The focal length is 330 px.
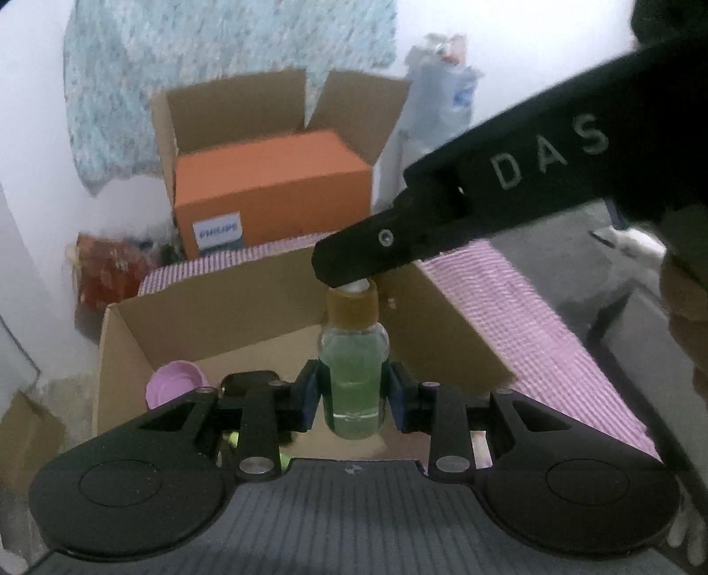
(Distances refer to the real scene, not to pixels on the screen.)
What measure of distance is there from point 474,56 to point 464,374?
1.603m

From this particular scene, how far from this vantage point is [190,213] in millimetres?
555

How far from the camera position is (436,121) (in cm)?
120.4

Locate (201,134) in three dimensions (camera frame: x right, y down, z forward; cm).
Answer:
(-43.7, -44.6, 79.5)

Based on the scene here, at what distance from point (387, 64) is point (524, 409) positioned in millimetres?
1434

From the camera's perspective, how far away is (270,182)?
59.6 cm

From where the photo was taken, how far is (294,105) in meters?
0.855

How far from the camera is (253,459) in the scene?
0.065 m

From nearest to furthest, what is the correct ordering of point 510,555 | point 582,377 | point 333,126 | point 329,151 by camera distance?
point 510,555 → point 582,377 → point 329,151 → point 333,126

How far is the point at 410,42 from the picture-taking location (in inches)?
43.42

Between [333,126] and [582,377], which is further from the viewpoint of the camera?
[333,126]

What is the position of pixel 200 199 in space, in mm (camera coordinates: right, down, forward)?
(-285, -171, 551)

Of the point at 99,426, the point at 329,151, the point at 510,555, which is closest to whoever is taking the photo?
the point at 510,555

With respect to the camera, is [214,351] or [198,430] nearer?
[198,430]

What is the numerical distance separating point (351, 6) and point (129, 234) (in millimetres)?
1285

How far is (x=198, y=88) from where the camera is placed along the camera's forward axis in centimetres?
69.2

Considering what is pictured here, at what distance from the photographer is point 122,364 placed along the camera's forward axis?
24.8 cm

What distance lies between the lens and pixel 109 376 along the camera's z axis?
216mm

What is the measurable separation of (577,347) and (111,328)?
53.0cm

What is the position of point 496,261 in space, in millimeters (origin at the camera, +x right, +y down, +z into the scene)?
(222, -48, 487)

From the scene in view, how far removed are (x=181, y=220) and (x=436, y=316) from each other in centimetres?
50.4

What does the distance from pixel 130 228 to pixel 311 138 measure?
0.938 meters

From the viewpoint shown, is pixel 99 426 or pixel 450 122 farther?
pixel 450 122
